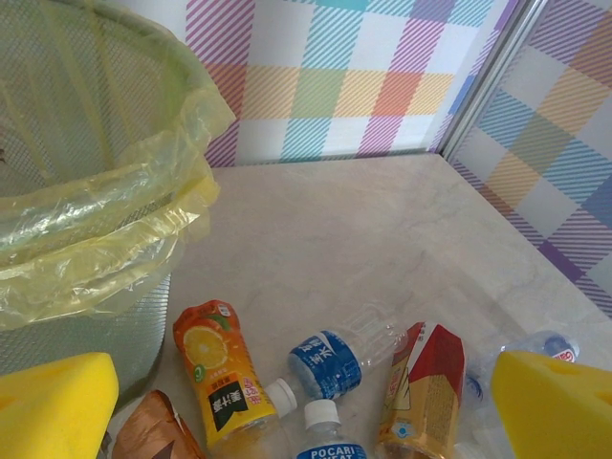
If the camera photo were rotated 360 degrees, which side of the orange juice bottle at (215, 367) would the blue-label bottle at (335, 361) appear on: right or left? Right.
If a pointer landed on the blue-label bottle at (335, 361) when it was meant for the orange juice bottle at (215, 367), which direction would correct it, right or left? Left.
